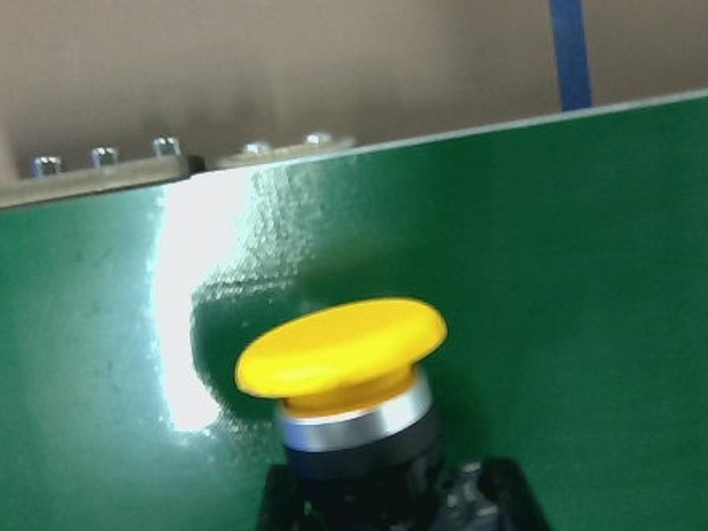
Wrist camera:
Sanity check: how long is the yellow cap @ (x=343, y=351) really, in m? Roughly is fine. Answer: About 0.04 metres
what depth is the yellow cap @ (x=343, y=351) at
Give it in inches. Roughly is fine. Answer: About 6 inches
